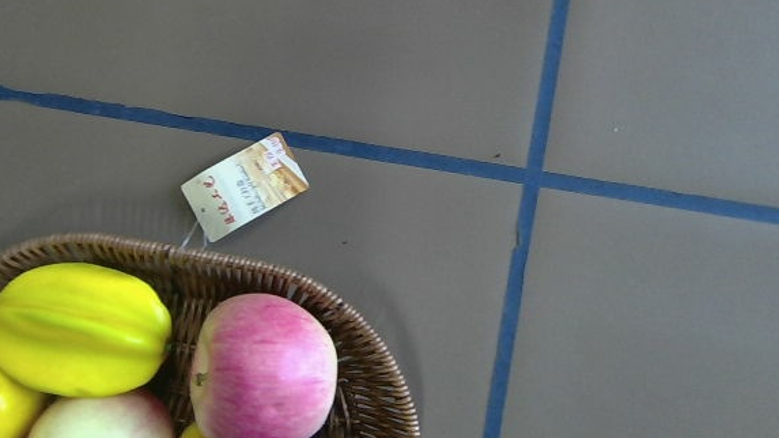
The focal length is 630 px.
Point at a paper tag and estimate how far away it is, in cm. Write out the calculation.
Position in the image: (249, 184)
Opposite edges: (196, 213), (292, 159)
Size in the image = √((292 − 196)² + (213 − 159)²) = 110 px
Actual size ≈ 7.0 cm
Distance = focal length × actual size ÷ size in the image = 630 × 7.0 ÷ 110 = 40.1 cm
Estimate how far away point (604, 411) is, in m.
0.38
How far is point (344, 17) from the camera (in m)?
0.41
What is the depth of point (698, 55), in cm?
38.9
